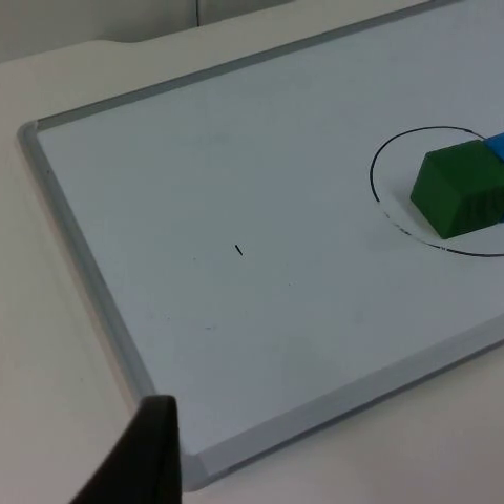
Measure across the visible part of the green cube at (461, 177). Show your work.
Actual size ≈ 6.7 cm
Opposite edges: (452, 147), (476, 229)
Size in pixels = √((476 - 452)² + (229 - 147)²) = 85 px
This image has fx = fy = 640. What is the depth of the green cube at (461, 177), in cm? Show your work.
Distance from the camera = focal length × actual size / size in pixels = 640 × 6.7 / 85 = 50.4 cm
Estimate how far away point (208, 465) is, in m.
0.396
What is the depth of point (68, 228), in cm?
53.6
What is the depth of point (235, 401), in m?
0.425
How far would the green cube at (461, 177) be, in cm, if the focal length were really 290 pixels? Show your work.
Distance from the camera = focal length × actual size / size in pixels = 290 × 6.7 / 85 = 22.9 cm
